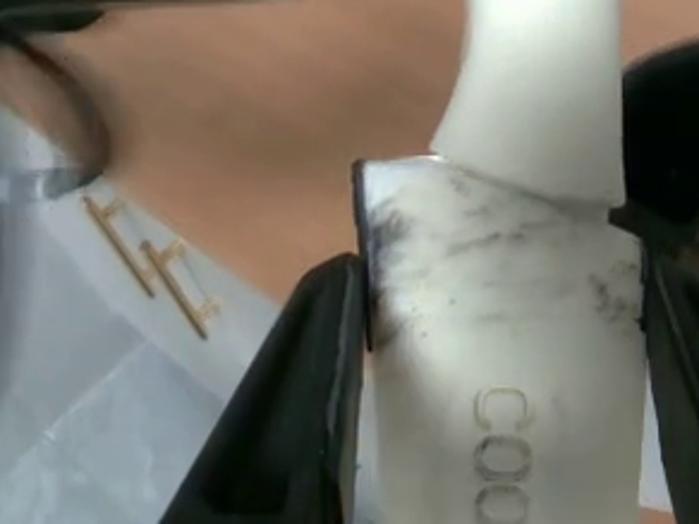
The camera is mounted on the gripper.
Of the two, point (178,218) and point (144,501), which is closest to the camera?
Point (178,218)
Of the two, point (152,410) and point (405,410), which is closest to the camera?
Point (405,410)
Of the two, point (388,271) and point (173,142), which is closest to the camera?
Point (388,271)
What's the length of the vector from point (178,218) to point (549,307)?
501 millimeters
